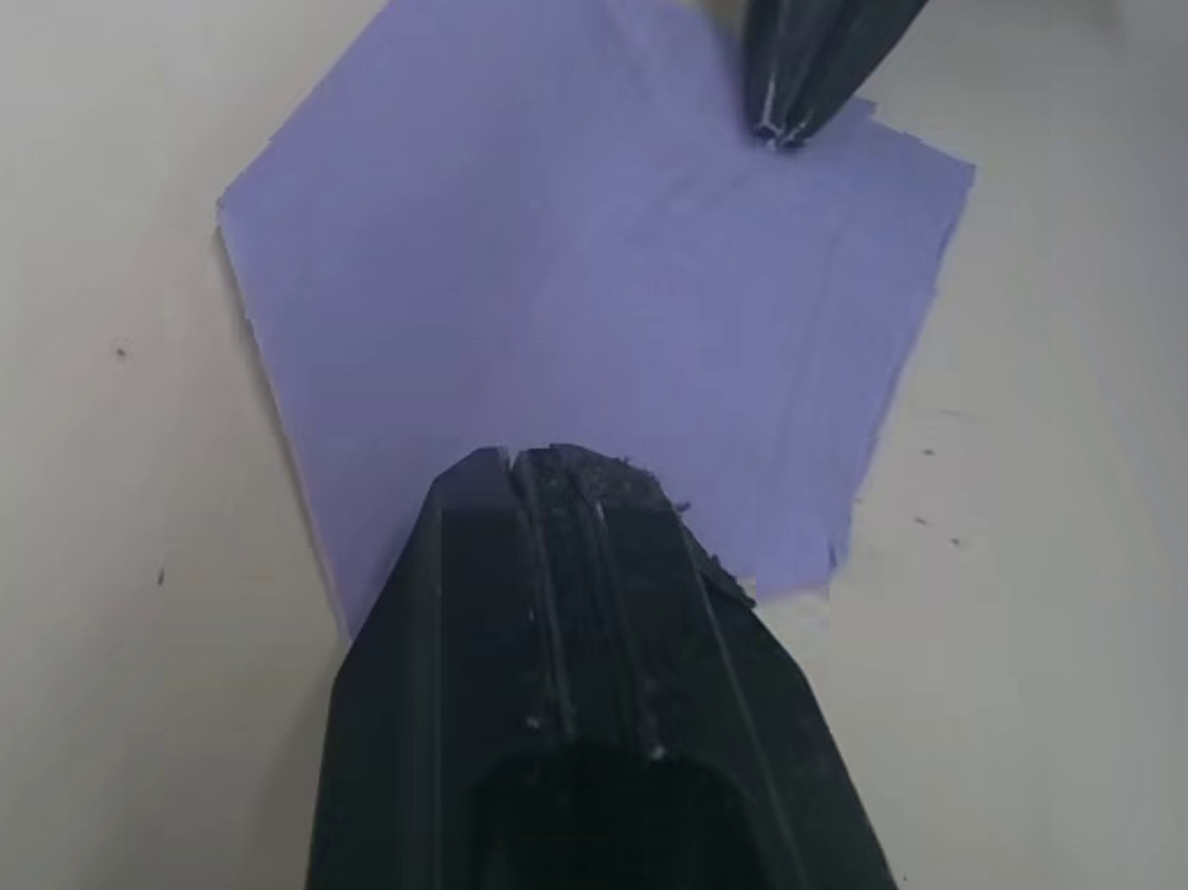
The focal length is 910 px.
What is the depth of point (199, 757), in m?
0.08
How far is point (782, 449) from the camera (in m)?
0.11
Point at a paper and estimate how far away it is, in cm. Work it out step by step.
Location: (518, 232)
Opposite edges: (221, 216), (875, 434)
Size in the image = √((875 - 221)² + (434 - 216)²) = 689 px
Actual size ≈ 8.1 cm
Depth = focal length · actual size / size in the image = 910 · 8.1 / 689 = 10.7 cm
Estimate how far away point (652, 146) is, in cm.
12.7
